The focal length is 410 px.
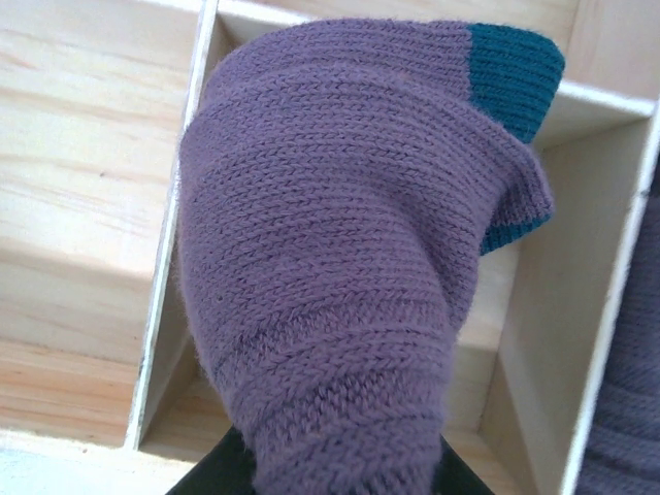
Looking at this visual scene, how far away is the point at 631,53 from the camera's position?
0.142 meters

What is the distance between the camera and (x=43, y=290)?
0.471ft

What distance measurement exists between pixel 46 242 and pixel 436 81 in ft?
0.466

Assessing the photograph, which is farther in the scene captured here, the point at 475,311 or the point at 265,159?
the point at 475,311

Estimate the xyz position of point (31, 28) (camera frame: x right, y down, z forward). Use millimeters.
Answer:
(-101, -74, 137)

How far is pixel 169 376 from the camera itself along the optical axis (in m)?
0.112

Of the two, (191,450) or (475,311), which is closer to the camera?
(191,450)

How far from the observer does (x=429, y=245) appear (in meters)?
0.068

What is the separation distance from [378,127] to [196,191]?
3.1 cm

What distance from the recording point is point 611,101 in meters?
0.095

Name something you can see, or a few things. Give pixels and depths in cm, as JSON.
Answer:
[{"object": "purple knit socks", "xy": [330, 268], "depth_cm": 5.9}, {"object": "wooden tray", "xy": [93, 217], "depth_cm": 14.2}]

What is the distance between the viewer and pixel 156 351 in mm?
98

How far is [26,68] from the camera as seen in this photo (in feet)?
0.454

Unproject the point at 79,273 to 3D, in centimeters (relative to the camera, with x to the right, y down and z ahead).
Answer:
(-8.8, 1.0, 14.3)

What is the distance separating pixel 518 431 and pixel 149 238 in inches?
5.36

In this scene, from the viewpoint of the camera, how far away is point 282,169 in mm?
61

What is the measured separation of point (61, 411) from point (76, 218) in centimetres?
6.5

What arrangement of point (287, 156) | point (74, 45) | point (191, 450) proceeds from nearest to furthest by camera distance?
1. point (287, 156)
2. point (191, 450)
3. point (74, 45)
